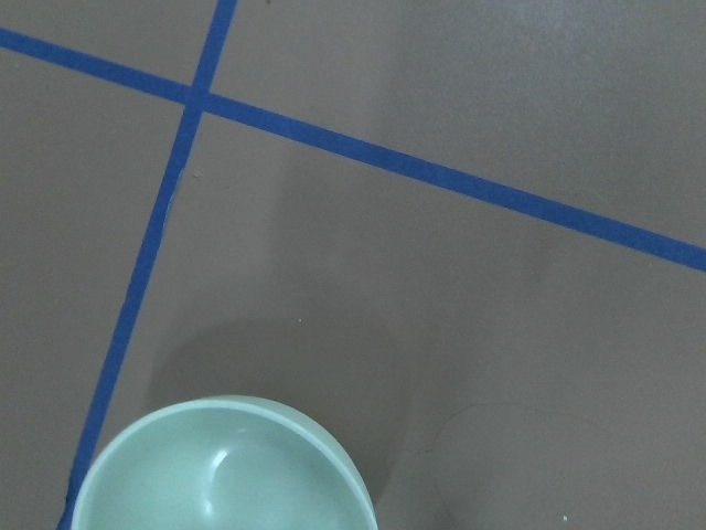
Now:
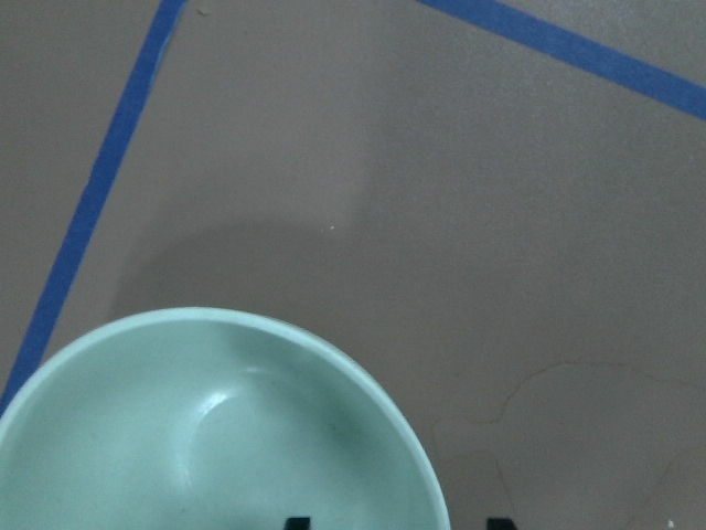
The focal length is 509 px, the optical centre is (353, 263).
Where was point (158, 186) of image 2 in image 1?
[174, 299]
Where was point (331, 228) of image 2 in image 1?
[299, 320]
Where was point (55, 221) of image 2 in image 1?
[103, 329]
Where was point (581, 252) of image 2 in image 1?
[479, 324]
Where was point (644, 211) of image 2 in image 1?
[520, 291]
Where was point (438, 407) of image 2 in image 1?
[388, 444]
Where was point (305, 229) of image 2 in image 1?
[280, 322]
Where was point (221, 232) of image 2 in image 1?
[221, 328]
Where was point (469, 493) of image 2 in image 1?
[417, 505]
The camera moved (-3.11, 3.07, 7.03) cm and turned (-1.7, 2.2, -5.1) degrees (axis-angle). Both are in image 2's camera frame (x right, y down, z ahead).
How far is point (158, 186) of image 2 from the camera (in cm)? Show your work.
Same point in image 1: (174, 299)
Lens distortion: small
Without the rotation = (174, 299) rotated by (1.7, -2.2, 5.1) degrees = (150, 267)
Shift in y = 267 − 186 = 81 px
Pixels from centre = 267 − 263 = 4 px
Depth = (focal length × move down − pixels from centre × move ahead) ÷ shift = (509 × 3.07 − 4 × 7.03) ÷ 81 = (1562.63 − 28.12) ÷ 81 = 1534.51 ÷ 81 = 18.9 cm
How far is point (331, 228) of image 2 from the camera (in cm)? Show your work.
Same point in image 1: (299, 320)
Lens distortion: small
Without the rotation = (299, 320) rotated by (1.7, -2.2, 5.1) degrees = (275, 299)
Shift in y = 299 − 228 = 71 px
Pixels from centre = 299 − 263 = 36 px
Depth = (focal length × move down − pixels from centre × move ahead) ÷ shift = (509 × 3.07 − 36 × 7.03) ÷ 71 = (1562.63 − 253.08) ÷ 71 = 1309.55 ÷ 71 = 18.4 cm
